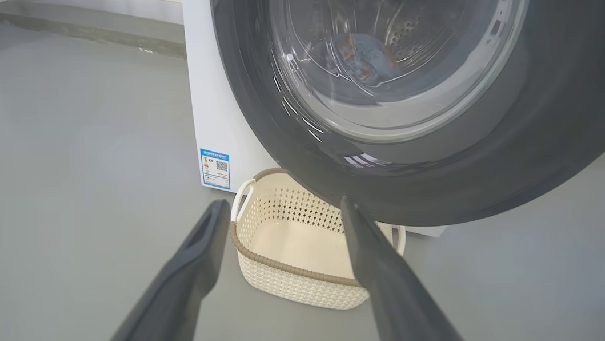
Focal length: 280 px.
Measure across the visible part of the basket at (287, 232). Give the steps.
True size ≈ 25.3 cm
Opposite edges: (266, 170), (312, 304)
Size in the image = √((312 - 266)² + (304 - 170)²) = 142 px
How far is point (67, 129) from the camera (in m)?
0.772
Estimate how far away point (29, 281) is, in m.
0.461
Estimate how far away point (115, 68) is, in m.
1.031
